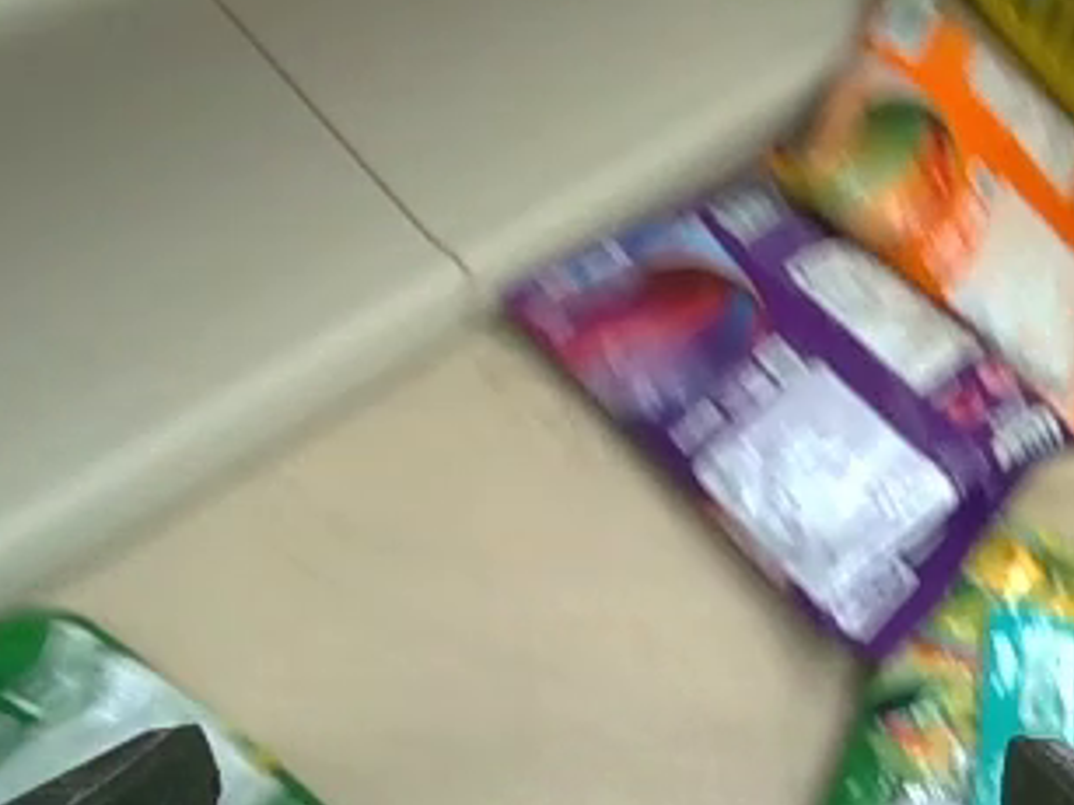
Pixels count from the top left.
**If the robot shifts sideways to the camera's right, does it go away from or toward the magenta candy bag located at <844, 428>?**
toward

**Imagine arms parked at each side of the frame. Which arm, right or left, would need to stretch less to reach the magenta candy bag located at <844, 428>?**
right

